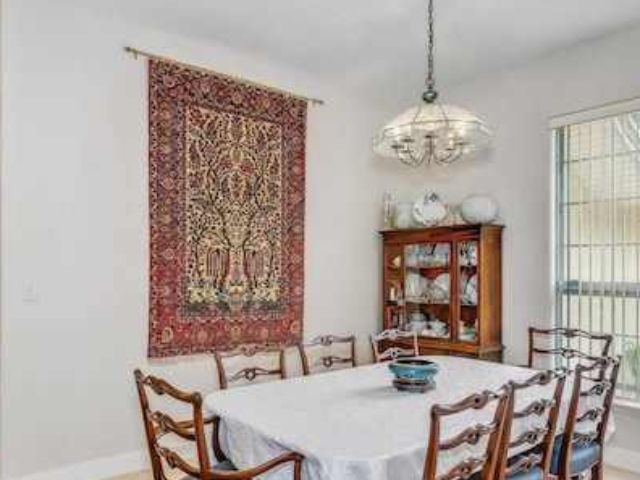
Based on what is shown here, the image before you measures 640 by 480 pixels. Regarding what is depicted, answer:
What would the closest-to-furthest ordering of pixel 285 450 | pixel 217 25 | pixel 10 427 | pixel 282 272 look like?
pixel 285 450
pixel 10 427
pixel 217 25
pixel 282 272

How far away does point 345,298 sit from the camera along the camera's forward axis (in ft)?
14.5

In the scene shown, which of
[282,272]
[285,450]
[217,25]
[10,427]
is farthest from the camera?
[282,272]

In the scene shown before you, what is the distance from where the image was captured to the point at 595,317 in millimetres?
3747

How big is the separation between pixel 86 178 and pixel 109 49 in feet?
2.66

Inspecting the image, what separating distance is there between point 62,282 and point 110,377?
0.65 metres

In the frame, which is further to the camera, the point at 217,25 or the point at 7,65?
the point at 217,25

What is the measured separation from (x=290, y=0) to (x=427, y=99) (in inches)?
42.5

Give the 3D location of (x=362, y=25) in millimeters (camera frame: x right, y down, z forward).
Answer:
(255, -1343, 3453)

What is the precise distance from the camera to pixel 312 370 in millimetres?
4169

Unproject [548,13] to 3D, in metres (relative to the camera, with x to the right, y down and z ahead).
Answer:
(1.34, -1.33, 3.37)

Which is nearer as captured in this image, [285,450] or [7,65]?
[285,450]

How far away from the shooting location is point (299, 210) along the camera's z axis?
13.5ft

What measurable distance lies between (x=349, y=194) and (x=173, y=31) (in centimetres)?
188

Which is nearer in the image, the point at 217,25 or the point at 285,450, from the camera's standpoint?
the point at 285,450

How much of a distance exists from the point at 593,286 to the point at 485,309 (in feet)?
2.28

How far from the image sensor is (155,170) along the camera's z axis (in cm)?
333

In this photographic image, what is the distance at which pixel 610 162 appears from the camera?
3.73m

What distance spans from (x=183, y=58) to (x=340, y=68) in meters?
1.23

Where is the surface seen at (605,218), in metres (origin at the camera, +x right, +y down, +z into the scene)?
(1.86, -0.13, 3.73)

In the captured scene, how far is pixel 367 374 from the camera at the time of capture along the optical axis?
8.89 feet

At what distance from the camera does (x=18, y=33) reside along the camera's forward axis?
2831mm

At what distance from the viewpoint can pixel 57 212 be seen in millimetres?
2939
